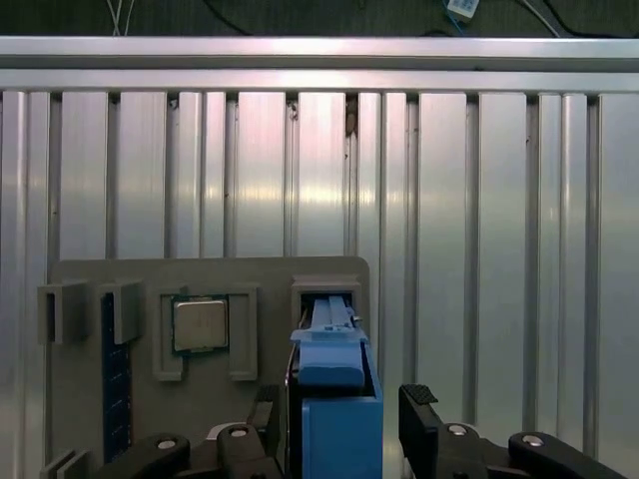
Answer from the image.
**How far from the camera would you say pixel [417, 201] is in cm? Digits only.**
26.2

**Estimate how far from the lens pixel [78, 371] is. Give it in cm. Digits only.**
25.6

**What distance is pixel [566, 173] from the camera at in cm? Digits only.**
26.1

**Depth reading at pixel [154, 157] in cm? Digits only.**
26.4

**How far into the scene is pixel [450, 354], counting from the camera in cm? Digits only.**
26.0

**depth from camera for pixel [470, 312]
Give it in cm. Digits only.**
26.2

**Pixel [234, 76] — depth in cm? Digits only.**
26.3

